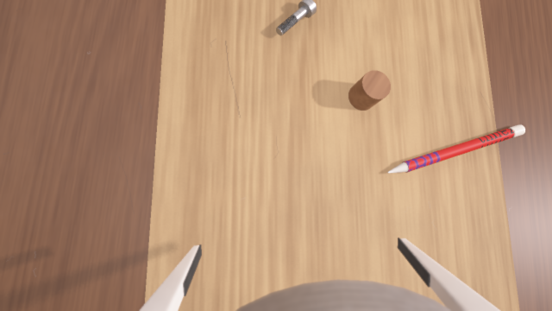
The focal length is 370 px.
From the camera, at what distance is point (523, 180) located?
0.255m

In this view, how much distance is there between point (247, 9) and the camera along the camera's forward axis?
0.237 metres

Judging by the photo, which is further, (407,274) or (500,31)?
(500,31)

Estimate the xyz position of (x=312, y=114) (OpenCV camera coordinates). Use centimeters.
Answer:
(2.3, -2.5, 23.1)

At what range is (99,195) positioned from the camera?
196 millimetres

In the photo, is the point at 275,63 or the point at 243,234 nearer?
the point at 243,234

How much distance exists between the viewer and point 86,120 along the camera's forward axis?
0.202 meters

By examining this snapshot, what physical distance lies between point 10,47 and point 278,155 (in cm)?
15.7

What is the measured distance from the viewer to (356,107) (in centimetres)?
23.7

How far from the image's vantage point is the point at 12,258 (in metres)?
0.182

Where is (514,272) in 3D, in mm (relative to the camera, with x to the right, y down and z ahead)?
(152, 74, 238)

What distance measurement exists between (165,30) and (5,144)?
0.104m

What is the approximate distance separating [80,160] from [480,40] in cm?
27.7

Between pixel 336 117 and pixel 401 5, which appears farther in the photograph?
pixel 401 5

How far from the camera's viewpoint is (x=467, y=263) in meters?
0.232

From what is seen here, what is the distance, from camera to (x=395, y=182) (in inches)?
9.19

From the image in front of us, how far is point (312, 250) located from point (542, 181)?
17.3 centimetres
